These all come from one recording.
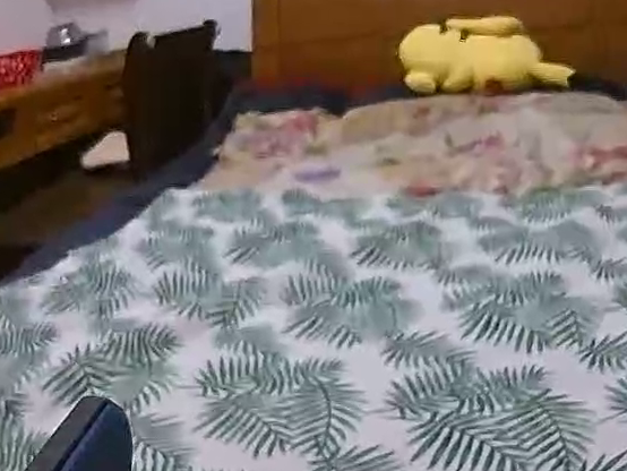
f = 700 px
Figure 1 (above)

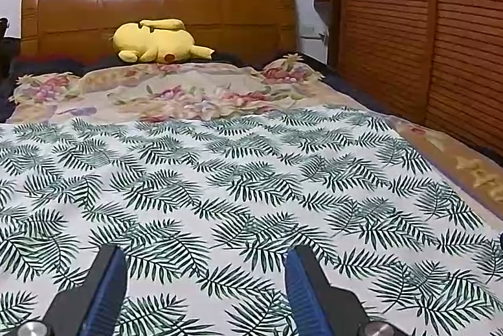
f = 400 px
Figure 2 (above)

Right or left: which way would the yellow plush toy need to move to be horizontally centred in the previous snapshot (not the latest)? left
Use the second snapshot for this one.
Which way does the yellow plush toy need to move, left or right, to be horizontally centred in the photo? right
